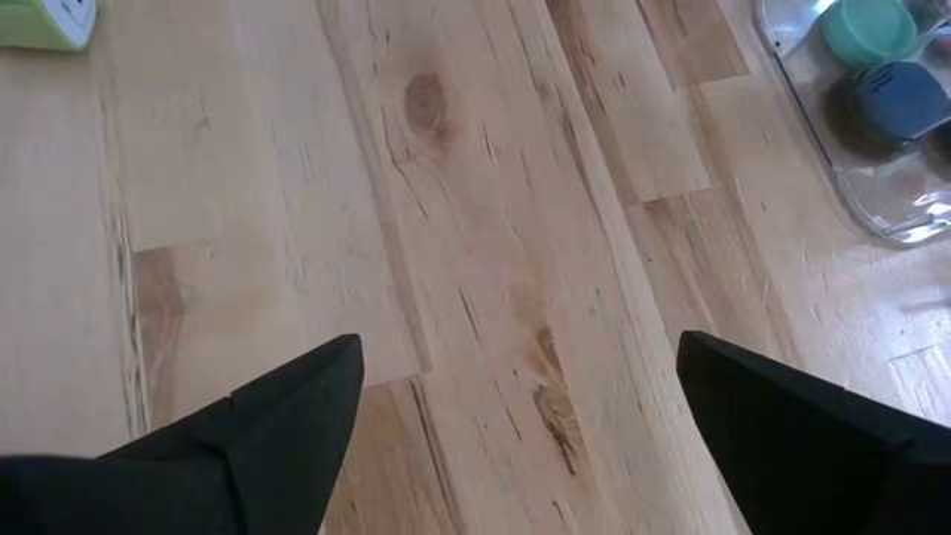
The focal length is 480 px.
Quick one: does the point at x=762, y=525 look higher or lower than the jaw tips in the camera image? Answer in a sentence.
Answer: In the camera image, the point at x=762, y=525 appears lower than the jaw tips.
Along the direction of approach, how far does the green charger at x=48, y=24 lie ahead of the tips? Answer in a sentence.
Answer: Counting only the direction the gripper points, the green charger at x=48, y=24 is ahead of the jaw tips by 3.2 inches.
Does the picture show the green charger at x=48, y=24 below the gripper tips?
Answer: No.
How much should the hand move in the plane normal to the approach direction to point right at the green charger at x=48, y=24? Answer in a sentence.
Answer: Aligning the claw with the green charger at x=48, y=24 in the gripper's own frame takes 6.1 inches to the left and 3.0 inches up.
